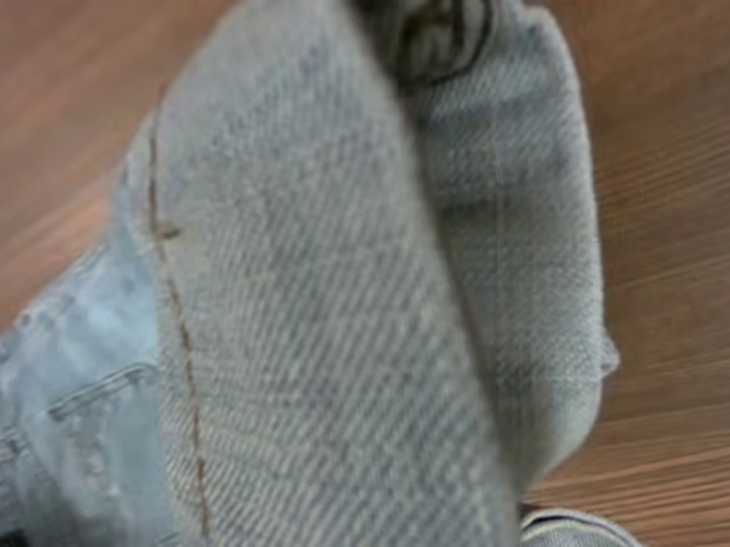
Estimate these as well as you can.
camera to point 6,84 distance pls
A: 23 centimetres
B: 34 centimetres
C: 16 centimetres
D: 11 centimetres
B
Looking at this photo, is point 154,81 or point 665,297 farther from where the picture was taken?
A: point 665,297
B: point 154,81
B
Measure the straight-line distance from point 665,297 to point 154,81.
A: 9 centimetres
B: 31 centimetres
C: 17 centimetres
B
How far are point 619,56 and point 686,63 from each other? Roughly is fine.
3 centimetres
Point 619,56 is how far from the camera?
A: 13 centimetres
B: 22 centimetres
C: 37 centimetres
B
Let me know the depth of point 727,456.
A: 13 centimetres
B: 23 centimetres
B
I want to know how far point 689,175 is from point 727,456.
A: 14 centimetres
B: 28 centimetres
A
